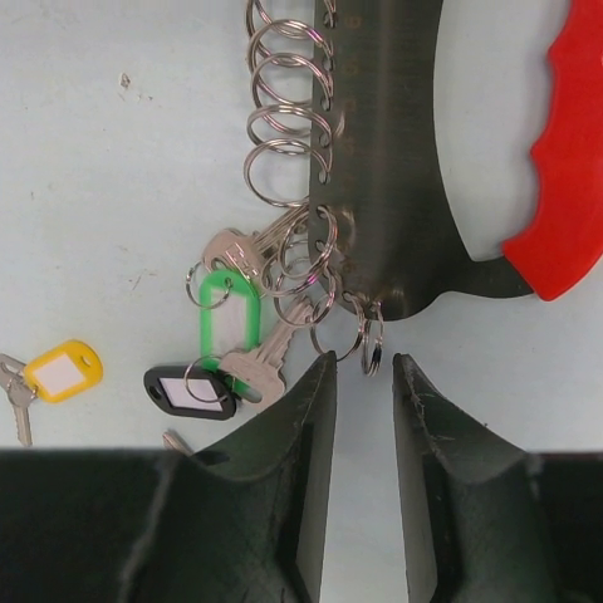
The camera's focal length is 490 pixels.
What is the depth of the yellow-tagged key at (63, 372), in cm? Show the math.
Real size ≈ 2.3 cm
Edge pixels: (52, 349), (75, 395)
Size in the image = √((75 − 52)² + (395 − 349)²) = 51 px
Depth = focal length × real size ÷ size in the image = 490 × 2.3 ÷ 51 = 22.1 cm
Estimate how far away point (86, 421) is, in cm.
22.7
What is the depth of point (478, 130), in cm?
12.8
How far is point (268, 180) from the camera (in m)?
0.153
